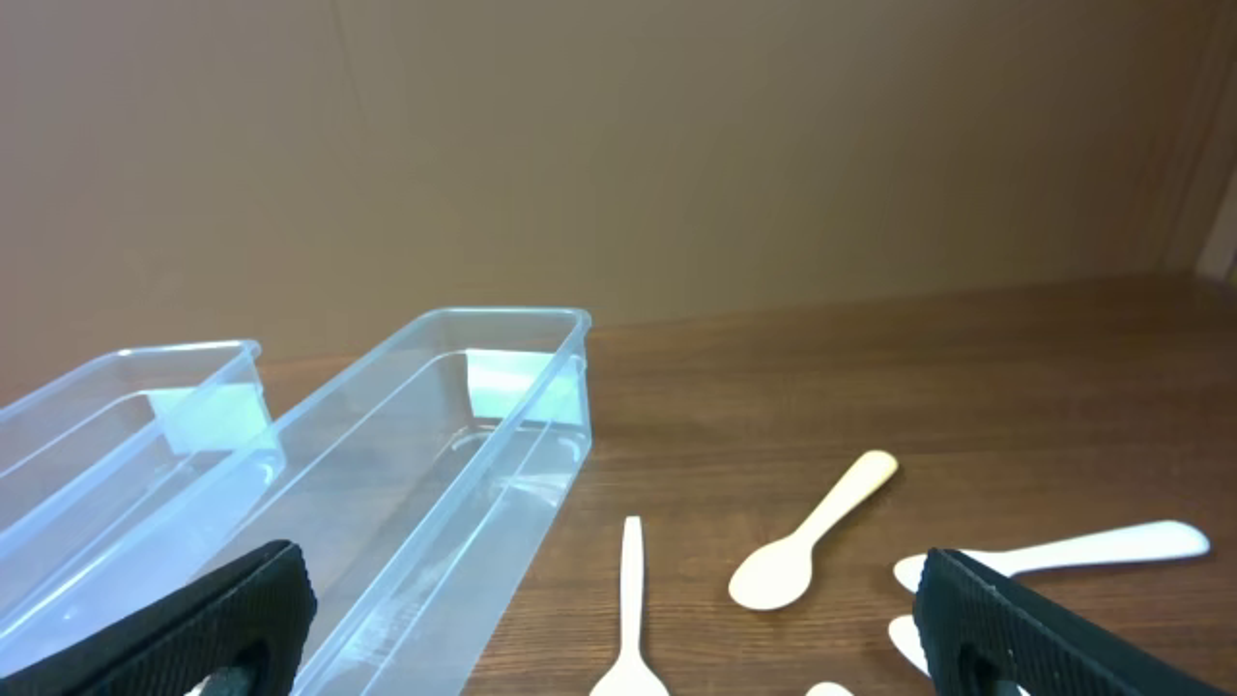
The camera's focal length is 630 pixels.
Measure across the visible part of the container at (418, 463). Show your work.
True span ≈ 16.0 cm
Opposite edges: (315, 394), (492, 629)
Span in pixels = √((492 - 315)² + (629 - 394)²) = 294 px
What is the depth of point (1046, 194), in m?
0.572
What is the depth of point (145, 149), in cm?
54.4
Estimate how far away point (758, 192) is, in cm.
56.9
